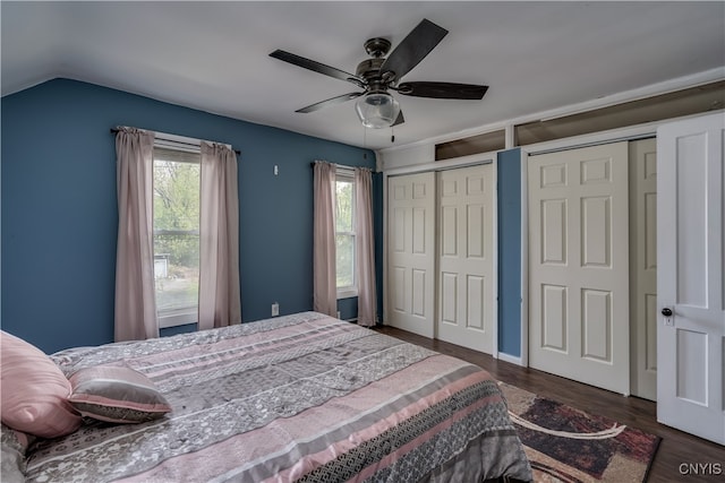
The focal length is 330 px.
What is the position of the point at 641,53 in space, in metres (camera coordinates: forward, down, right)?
(2.12, -1.22, 1.82)

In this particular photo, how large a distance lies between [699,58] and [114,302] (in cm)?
462

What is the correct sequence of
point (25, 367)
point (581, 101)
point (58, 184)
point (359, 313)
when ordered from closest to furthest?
point (25, 367) < point (58, 184) < point (581, 101) < point (359, 313)

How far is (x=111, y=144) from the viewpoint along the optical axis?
2.68 meters

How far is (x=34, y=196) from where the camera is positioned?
2.37 meters

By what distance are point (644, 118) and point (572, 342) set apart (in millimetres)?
2017

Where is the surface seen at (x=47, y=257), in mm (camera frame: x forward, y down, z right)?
(2420, 117, -2336)

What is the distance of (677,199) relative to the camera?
7.36ft

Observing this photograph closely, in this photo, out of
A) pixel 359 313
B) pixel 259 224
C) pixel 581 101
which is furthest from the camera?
pixel 359 313

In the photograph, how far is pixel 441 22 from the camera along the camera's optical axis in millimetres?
1800

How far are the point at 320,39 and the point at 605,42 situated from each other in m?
1.74

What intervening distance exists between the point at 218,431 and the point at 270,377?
1.53 ft

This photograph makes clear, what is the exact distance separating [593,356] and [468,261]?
1461mm

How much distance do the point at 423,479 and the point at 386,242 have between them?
3.58 metres

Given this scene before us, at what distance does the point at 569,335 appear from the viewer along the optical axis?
306cm

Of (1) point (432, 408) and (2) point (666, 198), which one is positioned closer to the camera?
(1) point (432, 408)

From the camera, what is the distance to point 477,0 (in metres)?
1.62

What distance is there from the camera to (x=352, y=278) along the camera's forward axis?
4.55 m

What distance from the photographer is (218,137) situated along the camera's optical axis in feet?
10.7

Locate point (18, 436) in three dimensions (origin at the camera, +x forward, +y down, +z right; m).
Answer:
(1.02, 0.61, -1.07)

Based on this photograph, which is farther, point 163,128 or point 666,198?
point 163,128

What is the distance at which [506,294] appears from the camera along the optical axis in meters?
3.48

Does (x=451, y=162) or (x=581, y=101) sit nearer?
(x=581, y=101)
